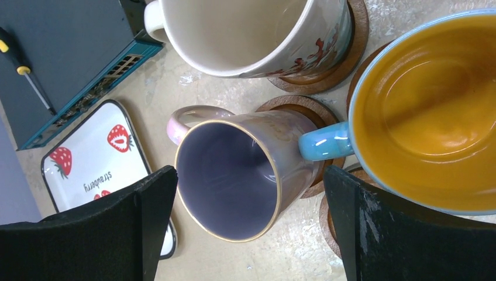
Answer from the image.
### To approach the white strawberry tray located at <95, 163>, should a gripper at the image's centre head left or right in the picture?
left

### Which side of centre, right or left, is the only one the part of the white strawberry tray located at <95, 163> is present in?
left

